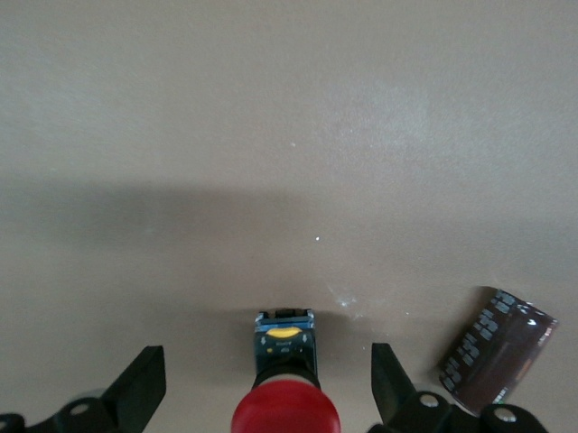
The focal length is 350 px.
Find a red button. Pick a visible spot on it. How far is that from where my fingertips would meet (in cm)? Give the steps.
Where the fingertips would meet: pixel (269, 352), depth ≈ 16.4 cm
Red button: pixel (286, 410), depth ≈ 11.3 cm
Ahead = object depth - fingertip depth = 11.3 - 16.4 = -5.1 cm
Right of the fingertips ≈ 0.9 cm
Down from the fingertips ≈ 0.0 cm
Total distance = sqrt(ahead^2 + right^2 + down^2) = sqrt((-5.1)^2 + 0.9^2 + 0.0^2) = 5.2 cm
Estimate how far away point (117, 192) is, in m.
0.180
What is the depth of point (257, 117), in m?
0.176
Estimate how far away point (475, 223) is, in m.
0.186
